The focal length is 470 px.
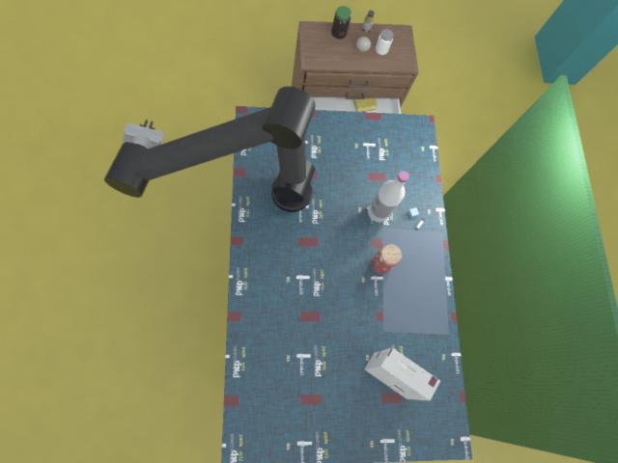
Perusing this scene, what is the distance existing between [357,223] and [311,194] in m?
0.191

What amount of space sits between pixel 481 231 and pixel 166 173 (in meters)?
1.475

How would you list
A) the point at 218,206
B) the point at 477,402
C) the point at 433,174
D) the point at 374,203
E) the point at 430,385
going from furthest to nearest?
the point at 218,206 > the point at 477,402 > the point at 433,174 > the point at 374,203 > the point at 430,385

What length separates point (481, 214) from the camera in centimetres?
215.2

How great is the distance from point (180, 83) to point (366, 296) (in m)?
1.820

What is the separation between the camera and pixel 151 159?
1251 millimetres

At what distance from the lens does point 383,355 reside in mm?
1335

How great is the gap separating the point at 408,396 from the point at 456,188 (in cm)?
133.7

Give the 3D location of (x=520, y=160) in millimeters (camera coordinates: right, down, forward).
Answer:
(830, -278, 1834)

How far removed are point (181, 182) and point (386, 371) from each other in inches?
64.66

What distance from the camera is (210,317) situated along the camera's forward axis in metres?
2.299

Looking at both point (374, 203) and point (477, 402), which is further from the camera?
point (477, 402)

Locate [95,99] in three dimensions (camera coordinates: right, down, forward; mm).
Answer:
(-1189, -733, 2603)

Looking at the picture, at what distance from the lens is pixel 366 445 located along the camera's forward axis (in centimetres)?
140.8

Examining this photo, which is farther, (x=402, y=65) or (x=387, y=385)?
(x=402, y=65)

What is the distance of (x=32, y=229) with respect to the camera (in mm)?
2342

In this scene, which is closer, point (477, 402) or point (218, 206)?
point (477, 402)

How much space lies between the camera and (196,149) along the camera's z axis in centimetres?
122.2

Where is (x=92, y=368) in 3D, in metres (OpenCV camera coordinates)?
(-1.004, 0.637, 2.169)

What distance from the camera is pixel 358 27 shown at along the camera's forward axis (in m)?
2.302

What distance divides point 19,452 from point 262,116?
6.220 ft

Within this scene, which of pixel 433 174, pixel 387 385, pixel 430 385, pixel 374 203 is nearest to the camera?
pixel 430 385

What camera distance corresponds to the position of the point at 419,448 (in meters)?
1.422
